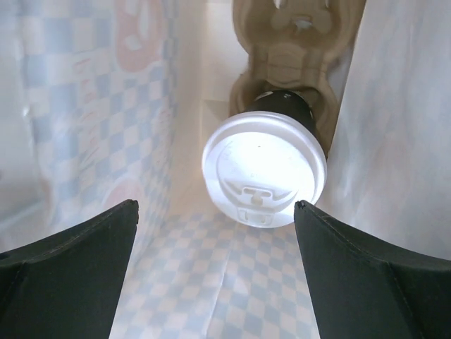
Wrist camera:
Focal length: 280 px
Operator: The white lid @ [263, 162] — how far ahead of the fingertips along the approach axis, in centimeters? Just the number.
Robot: 4.6
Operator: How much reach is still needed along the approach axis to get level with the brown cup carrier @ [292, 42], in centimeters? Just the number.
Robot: 19.0
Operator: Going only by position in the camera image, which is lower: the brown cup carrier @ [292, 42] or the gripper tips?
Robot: the gripper tips
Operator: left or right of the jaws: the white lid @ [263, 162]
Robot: right
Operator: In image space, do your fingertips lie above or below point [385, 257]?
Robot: above
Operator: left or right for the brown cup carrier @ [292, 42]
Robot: right
